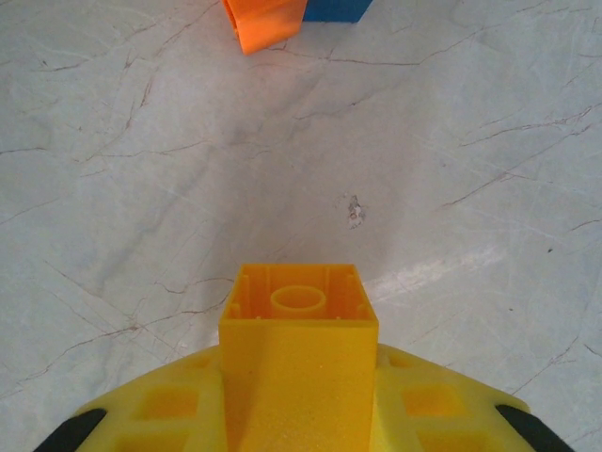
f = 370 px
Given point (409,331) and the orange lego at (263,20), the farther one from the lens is point (409,331).
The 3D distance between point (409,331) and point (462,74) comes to 9.4 centimeters.
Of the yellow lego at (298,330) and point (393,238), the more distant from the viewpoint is point (393,238).
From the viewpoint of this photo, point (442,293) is 13.9 centimeters away.
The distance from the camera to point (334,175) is 12.7 centimeters.
